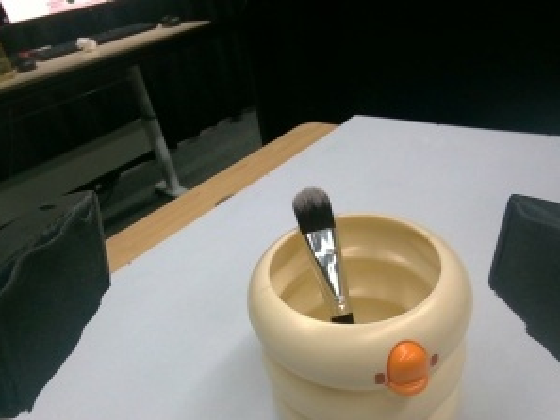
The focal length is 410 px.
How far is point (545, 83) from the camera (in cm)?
63.5
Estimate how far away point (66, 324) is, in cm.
7.6
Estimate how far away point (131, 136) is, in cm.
182.1
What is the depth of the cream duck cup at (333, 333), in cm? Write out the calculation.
Physical span ≈ 8.8 cm
Edge pixels: (255, 333), (464, 333)
Apparent span = 464 - 255 = 209 px
Distance from the camera = focal length × physical span / apparent span = 410 × 8.8 / 209 = 17.3 cm
